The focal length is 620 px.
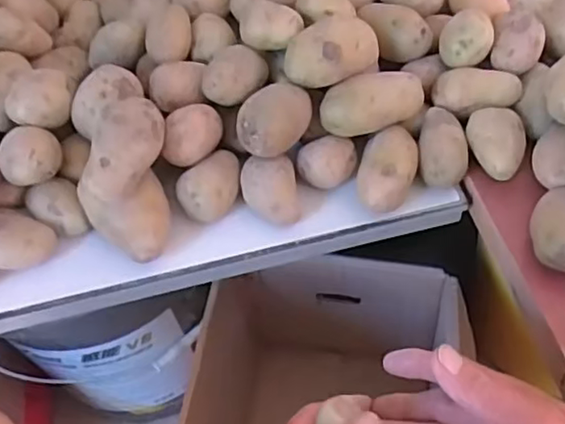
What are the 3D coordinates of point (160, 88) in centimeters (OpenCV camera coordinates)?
(-11.2, -11.4, 58.7)

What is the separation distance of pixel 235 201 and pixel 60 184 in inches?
6.37

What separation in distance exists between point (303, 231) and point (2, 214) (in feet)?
0.862

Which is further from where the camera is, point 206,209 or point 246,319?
point 246,319

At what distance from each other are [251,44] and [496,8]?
247mm

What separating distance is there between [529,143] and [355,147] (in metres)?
0.158

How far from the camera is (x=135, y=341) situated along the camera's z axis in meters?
0.709

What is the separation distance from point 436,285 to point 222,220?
270 millimetres

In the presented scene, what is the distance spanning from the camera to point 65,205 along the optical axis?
578 mm

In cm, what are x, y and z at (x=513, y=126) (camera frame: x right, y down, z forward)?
(20.3, -7.5, 53.5)

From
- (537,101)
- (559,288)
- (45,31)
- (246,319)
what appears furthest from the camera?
(246,319)

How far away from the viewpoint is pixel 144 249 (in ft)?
1.753

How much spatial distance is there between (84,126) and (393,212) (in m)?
0.290

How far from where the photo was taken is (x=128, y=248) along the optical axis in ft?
1.767

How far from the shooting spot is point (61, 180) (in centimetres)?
59.1

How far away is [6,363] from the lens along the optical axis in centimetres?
72.0

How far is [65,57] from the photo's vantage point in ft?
2.280

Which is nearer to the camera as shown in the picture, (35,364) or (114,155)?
(114,155)

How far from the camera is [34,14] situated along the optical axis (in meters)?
0.703

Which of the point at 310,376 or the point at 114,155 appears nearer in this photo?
the point at 114,155

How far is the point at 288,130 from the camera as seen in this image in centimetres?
54.7

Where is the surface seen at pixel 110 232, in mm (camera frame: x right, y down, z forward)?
(-149, 18, 553)

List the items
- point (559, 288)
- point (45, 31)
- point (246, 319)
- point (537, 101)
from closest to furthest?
point (559, 288) < point (537, 101) < point (45, 31) < point (246, 319)
